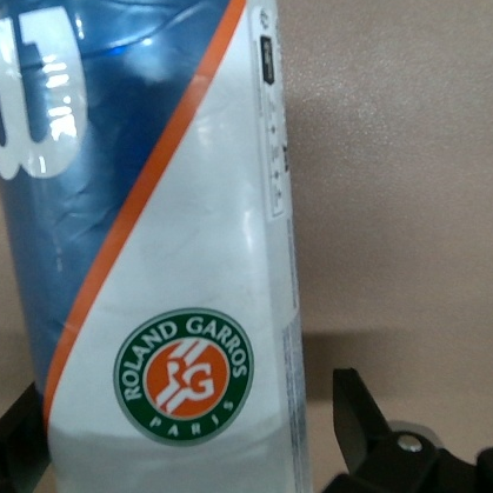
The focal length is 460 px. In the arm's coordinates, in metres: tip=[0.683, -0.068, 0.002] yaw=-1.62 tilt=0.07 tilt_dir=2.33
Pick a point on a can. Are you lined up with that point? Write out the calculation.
Can: pixel (146, 199)
Where the gripper would land: (202, 365)
Offset right in the picture ≈ -0.003 m
Offset up in the picture ≈ 0.073 m
Picture right, in the arm's axes = (cos(yaw), sin(yaw)) = (cos(-1.62), sin(-1.62)) = (-0.049, -0.999)
Picture up, in the arm's axes = (-sin(yaw), cos(yaw)) = (0.999, -0.049)
Move = offset right × picture right + offset up × picture up = -0.003 × (-0.049, -0.999) + 0.073 × (0.999, -0.049) = (0.073, -0.001) m
Target = tip + move = (0.683, -0.068) + (0.073, -0.001) = (0.756, -0.069) m
Distance to move = √(0.073² + (-0.001)²) = 0.073 m
Lined up (within 0.02 m)? 0.073 ≥ 0.02, so no
